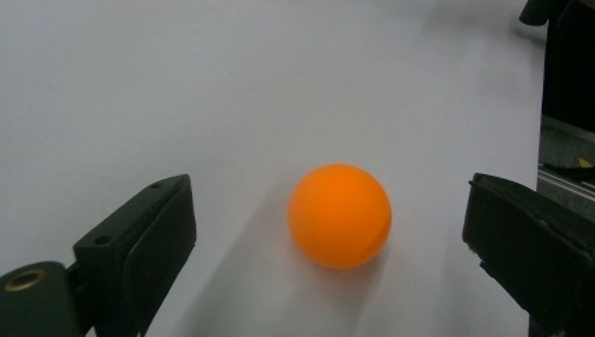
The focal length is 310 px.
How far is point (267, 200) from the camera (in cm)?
14.8
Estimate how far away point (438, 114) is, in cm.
21.1
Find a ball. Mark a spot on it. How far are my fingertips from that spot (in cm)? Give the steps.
Where the fingertips would meet: pixel (323, 188), depth ≈ 11.4 cm
Ball: pixel (340, 215), depth ≈ 10.5 cm
Ahead = object depth − fingertip depth = 10.5 − 11.4 = -0.9 cm
Right of the fingertips ≈ 0.5 cm
Down from the fingertips ≈ 0.9 cm
Straight-line distance = √(ahead² + right² + down²) = √((-0.9)² + 0.5² + 0.9²) = 1.4 cm
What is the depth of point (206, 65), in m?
0.213
